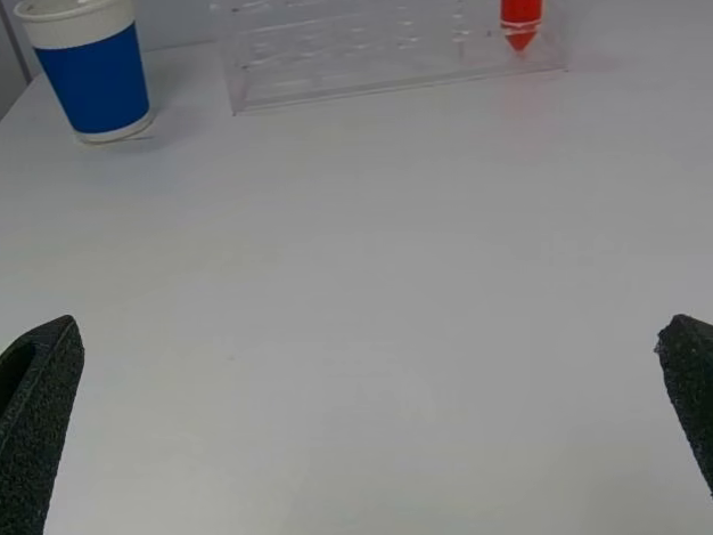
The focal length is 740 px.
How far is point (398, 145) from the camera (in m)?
0.460
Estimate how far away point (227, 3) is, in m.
0.639
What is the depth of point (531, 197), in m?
0.394
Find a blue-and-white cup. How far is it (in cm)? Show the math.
Pixel: (76, 16)
Edge pixels: (45, 70), (139, 53)
Size in pixels = √((139 − 45)² + (70 − 53)²) = 96 px
Real size ≈ 6.4 cm
Distance = focal length × real size ÷ size in pixels = 740 × 6.4 ÷ 96 = 49.3 cm
